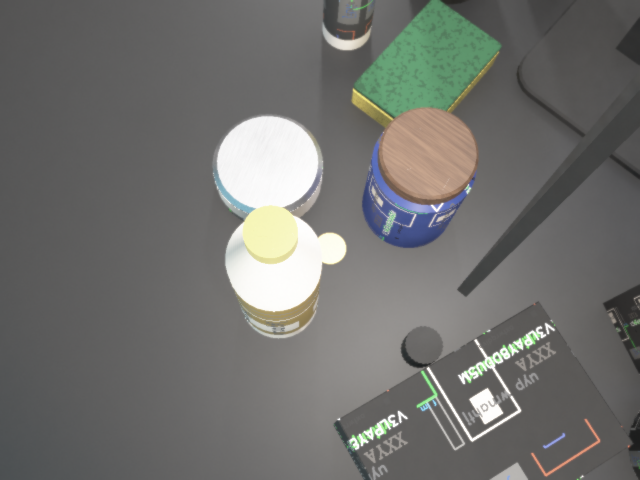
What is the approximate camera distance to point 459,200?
1.589ft

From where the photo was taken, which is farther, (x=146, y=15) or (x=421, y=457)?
(x=146, y=15)

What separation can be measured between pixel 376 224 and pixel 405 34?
0.17m

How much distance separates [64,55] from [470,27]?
343mm

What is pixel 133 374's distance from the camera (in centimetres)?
53.5

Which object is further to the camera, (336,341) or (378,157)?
(336,341)

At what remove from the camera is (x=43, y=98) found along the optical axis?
59.9 cm

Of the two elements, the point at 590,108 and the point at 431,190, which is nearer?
the point at 431,190

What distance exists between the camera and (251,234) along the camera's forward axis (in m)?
0.39

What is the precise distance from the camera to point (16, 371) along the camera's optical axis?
20.99 inches

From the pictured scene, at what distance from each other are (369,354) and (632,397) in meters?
0.20

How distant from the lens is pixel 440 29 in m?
0.59

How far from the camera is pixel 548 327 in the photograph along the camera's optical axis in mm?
483

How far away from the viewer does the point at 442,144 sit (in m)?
0.47

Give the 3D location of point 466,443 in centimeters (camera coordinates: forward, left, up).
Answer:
(46.0, -9.4, -13.0)

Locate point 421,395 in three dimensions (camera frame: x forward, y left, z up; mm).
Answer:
(468, -66, -101)

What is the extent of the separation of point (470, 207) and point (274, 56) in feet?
0.69
